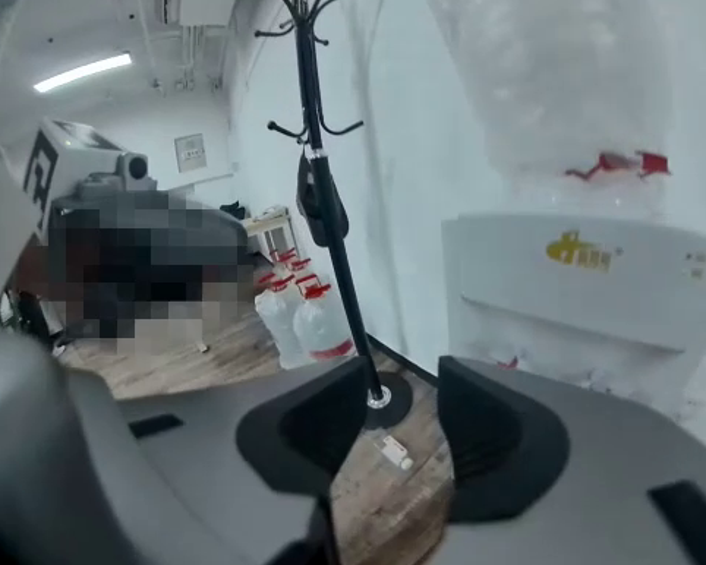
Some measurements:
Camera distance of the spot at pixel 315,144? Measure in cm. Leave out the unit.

53.6

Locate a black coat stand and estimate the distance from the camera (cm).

328,214, 61.7 centimeters

